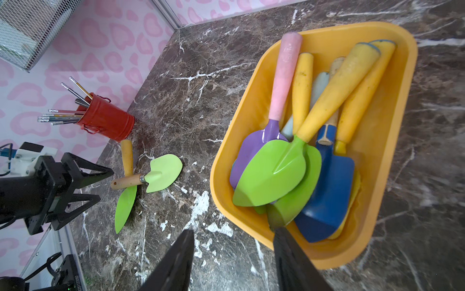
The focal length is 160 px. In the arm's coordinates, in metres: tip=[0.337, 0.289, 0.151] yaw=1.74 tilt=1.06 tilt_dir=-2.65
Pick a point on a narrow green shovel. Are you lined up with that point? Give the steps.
Narrow green shovel: pixel (275, 170)
Where the gripper would land if lowered straight down: (268, 241)
Offset right in the picture ~ 0.007 m
Offset up in the picture ~ 0.074 m
Picture right, in the arm's axes = (cos(yaw), sin(yaw)) = (cos(1.74), sin(1.74)) = (-0.168, 0.986)
Picture up, in the arm's axes = (-sin(yaw), cos(yaw)) = (-0.986, -0.168)
Move = offset right * picture right + offset up * picture up = 0.007 * (-0.168, 0.986) + 0.074 * (-0.986, -0.168) = (-0.074, -0.006) m
New position = tip + move = (0.337, 0.289) + (-0.074, -0.006) = (0.263, 0.283) m
Length of the move = sqrt((-0.074)**2 + (-0.006)**2) = 0.074 m
Lined up (within 0.02 m)? 0.074 >= 0.02, so no
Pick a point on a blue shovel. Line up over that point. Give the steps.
Blue shovel: pixel (318, 220)
Where the gripper would land if lowered straight down: (268, 241)
Offset right in the picture ~ 0.043 m
Offset up in the picture ~ 0.020 m
Picture right, in the arm's axes = (cos(yaw), sin(yaw)) = (cos(1.74), sin(1.74)) = (-0.168, 0.986)
Picture up, in the arm's axes = (-sin(yaw), cos(yaw)) = (-0.986, -0.168)
Move = offset right * picture right + offset up * picture up = 0.043 * (-0.168, 0.986) + 0.020 * (-0.986, -0.168) = (-0.027, 0.039) m
New position = tip + move = (0.337, 0.289) + (-0.027, 0.039) = (0.310, 0.328) m
Length of the move = sqrt((-0.027)**2 + 0.039**2) = 0.047 m
Lined up before the move (within 0.02 m)? 0.047 >= 0.02, so no
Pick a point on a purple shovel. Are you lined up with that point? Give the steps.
Purple shovel: pixel (259, 137)
Where the gripper would land if lowered straight down: (268, 241)
Offset right in the picture ~ -0.010 m
Offset up in the picture ~ 0.122 m
Picture right, in the arm's axes = (cos(yaw), sin(yaw)) = (cos(1.74), sin(1.74)) = (-0.168, 0.986)
Picture up, in the arm's axes = (-sin(yaw), cos(yaw)) = (-0.986, -0.168)
Move = offset right * picture right + offset up * picture up = -0.010 * (-0.168, 0.986) + 0.122 * (-0.986, -0.168) = (-0.119, -0.030) m
New position = tip + move = (0.337, 0.289) + (-0.119, -0.030) = (0.218, 0.259) m
Length of the move = sqrt((-0.119)**2 + (-0.030)**2) = 0.123 m
Lined up (within 0.02 m)? 0.123 >= 0.02, so no
